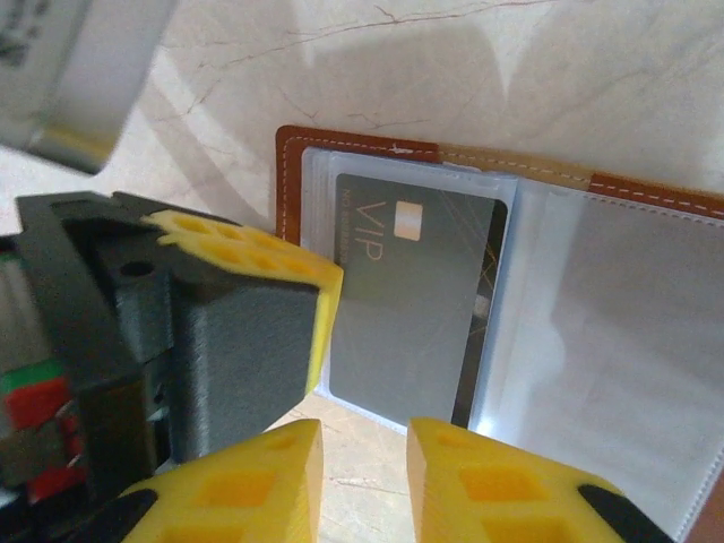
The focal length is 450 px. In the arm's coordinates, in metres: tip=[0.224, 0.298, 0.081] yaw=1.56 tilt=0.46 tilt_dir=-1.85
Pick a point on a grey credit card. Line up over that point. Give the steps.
Grey credit card: pixel (415, 248)
Spot straight below the gripper: (438, 331)
Error right in the image ≈ -0.008 m
Error up in the image ≈ 0.026 m
Image right, in the arm's axes = (cos(yaw), sin(yaw)) = (cos(1.56), sin(1.56)) = (0.011, 1.000)
Image up, in the arm's axes = (-sin(yaw), cos(yaw)) = (-1.000, 0.011)
Move = error right · image right + error up · image up = -0.008 · (0.011, 1.000) + 0.026 · (-1.000, 0.011) = (-0.026, -0.008) m
New position = tip + move = (0.224, 0.298) + (-0.026, -0.008) = (0.198, 0.290) m
Length of the move = √((-0.026)² + (-0.008)²) = 0.027 m
Lined up already (within 0.02 m)? 0.027 ≥ 0.02, so no
